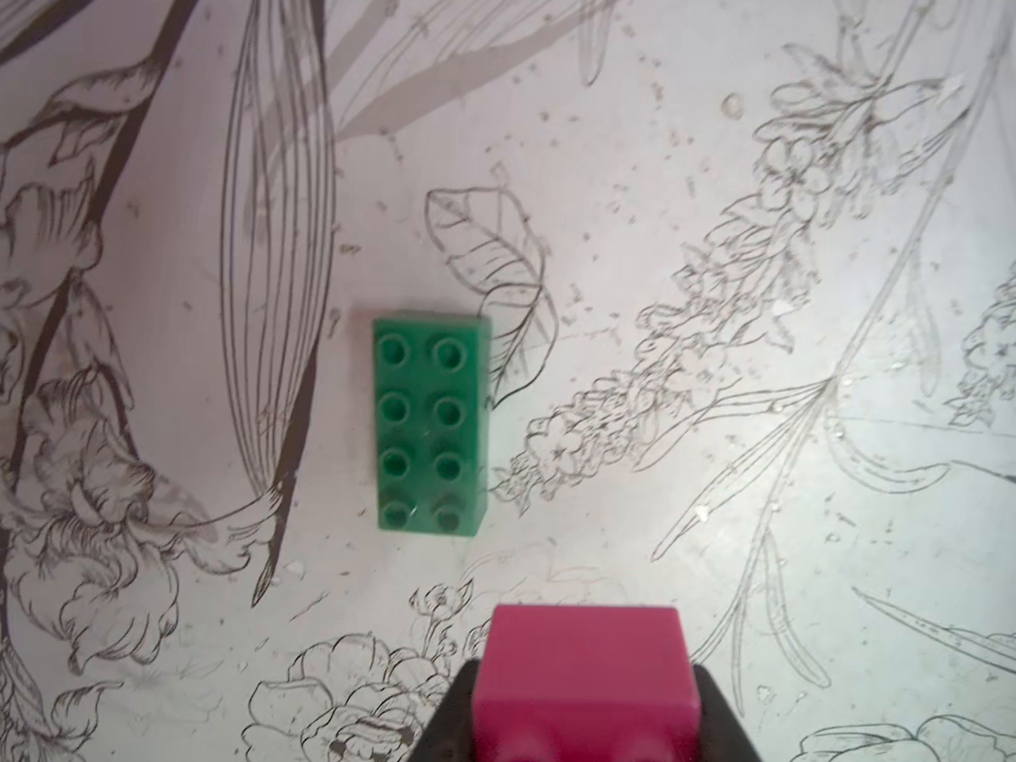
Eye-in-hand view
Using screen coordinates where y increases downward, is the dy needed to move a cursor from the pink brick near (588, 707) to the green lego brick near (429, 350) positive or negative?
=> negative
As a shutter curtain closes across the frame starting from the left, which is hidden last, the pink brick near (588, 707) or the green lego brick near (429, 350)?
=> the pink brick
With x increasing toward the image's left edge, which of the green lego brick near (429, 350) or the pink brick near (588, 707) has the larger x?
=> the green lego brick
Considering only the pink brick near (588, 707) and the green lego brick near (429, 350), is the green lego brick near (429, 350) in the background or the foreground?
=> the background
